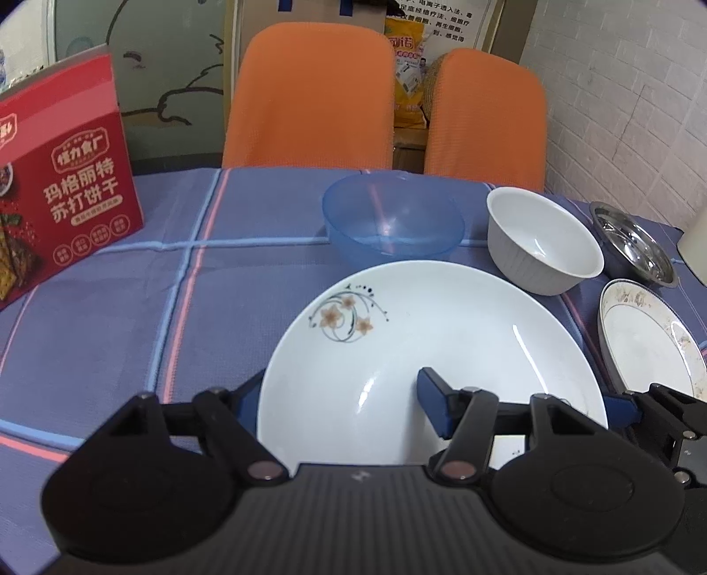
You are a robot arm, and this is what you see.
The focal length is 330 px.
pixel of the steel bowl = (634, 241)
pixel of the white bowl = (543, 241)
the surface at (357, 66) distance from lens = 56.6 centimeters
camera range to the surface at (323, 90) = 58.7 centimeters
